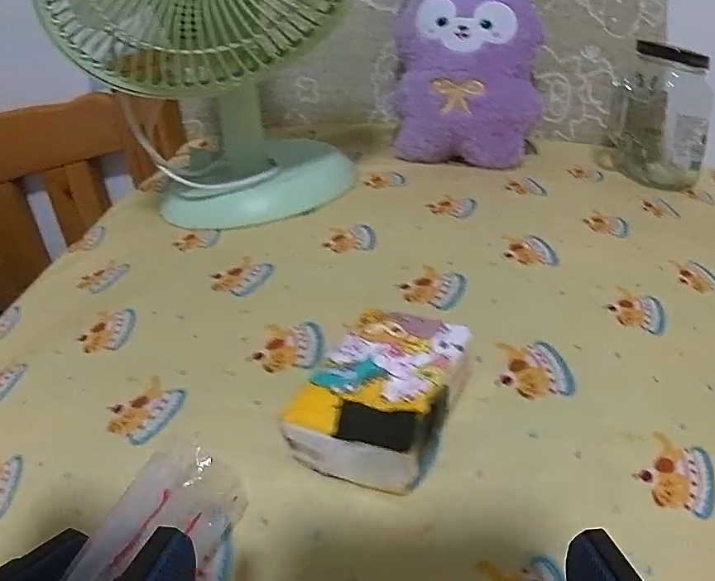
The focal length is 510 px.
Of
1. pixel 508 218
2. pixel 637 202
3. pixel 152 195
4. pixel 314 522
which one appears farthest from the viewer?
pixel 152 195

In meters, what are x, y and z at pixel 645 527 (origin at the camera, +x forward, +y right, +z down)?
(0.145, 0.103, 0.079)

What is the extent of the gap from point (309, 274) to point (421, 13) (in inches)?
11.62

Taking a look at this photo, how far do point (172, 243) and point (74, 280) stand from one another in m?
0.080

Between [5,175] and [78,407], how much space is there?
604mm

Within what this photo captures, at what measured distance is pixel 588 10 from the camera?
1.457 feet

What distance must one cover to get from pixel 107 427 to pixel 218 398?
0.056m

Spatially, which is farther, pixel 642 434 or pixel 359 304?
pixel 359 304

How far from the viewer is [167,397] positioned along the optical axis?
0.224 meters

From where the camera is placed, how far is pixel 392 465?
0.530 feet

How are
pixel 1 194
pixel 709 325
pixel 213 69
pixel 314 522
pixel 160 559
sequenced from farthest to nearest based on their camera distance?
pixel 1 194 → pixel 213 69 → pixel 709 325 → pixel 314 522 → pixel 160 559

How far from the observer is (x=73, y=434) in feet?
0.680

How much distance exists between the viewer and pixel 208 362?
0.798 feet

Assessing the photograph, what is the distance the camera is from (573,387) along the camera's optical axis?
208 mm

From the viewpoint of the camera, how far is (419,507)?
6.46 inches

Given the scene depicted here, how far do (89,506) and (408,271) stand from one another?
210 millimetres

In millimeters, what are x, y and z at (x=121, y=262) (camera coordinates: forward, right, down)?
(351, -174, -27)

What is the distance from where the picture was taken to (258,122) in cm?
40.8

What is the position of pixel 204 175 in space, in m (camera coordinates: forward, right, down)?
(0.410, -0.127, -0.100)

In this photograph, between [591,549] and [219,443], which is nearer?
[591,549]

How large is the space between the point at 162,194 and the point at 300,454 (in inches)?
14.25

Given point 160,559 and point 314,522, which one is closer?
point 160,559

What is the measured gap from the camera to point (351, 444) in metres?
0.163
